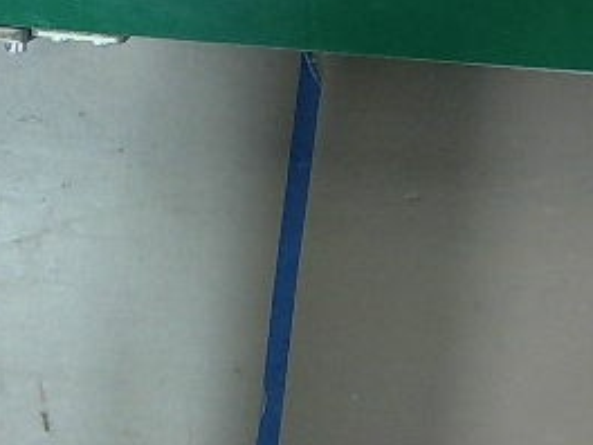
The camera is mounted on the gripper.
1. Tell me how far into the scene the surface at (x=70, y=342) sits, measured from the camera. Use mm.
472 mm
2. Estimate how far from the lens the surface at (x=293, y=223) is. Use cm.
46.3 cm
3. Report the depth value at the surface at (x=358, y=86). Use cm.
44.8 cm
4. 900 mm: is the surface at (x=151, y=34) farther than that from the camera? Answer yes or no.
no
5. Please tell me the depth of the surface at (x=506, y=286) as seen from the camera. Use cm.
47.8 cm
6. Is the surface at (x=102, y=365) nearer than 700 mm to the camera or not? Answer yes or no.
yes
